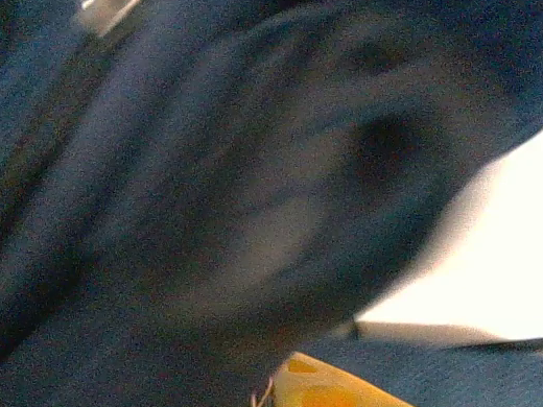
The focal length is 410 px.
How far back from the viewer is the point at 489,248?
11.0cm

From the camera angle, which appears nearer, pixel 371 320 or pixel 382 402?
pixel 382 402

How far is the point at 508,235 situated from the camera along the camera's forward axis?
109 mm

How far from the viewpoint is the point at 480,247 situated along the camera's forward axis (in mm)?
110

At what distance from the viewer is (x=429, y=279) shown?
4.48 inches

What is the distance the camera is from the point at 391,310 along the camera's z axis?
117 millimetres

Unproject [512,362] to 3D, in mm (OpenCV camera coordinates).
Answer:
(65, 43, 112)

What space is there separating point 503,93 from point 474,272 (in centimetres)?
4.6

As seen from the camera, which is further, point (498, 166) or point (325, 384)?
point (498, 166)

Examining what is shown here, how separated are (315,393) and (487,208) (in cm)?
7.0

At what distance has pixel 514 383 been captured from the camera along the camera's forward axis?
0.371 ft

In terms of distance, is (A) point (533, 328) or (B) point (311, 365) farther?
(A) point (533, 328)

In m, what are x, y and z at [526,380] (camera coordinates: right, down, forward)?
(0.069, 0.048, 0.112)

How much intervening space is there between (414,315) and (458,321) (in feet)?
0.038

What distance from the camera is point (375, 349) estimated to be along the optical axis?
12.1 centimetres

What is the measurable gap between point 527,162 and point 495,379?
2.34 inches

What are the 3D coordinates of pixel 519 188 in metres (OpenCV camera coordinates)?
(0.062, -0.004, 0.107)

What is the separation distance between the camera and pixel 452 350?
0.115 m

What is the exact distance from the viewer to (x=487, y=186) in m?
0.109

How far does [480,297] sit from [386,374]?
0.034 metres
